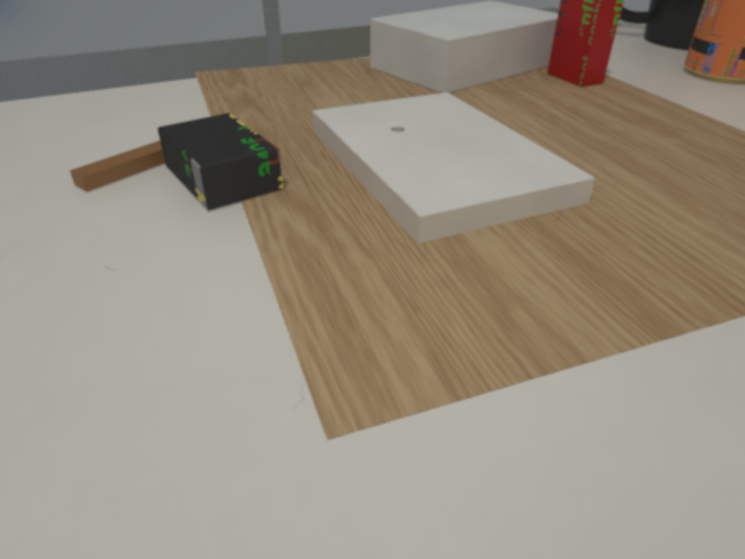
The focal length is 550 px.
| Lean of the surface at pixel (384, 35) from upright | 0 degrees |
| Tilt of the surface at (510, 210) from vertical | 0 degrees |
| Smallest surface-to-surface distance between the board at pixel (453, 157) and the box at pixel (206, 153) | 1.4 inches |
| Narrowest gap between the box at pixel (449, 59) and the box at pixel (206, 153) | 5.9 inches |
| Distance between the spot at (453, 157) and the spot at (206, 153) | 4.2 inches |
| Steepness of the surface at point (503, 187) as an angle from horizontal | 0 degrees |
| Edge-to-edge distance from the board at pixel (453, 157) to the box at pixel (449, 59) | 1.3 inches |
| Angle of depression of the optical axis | 36 degrees |
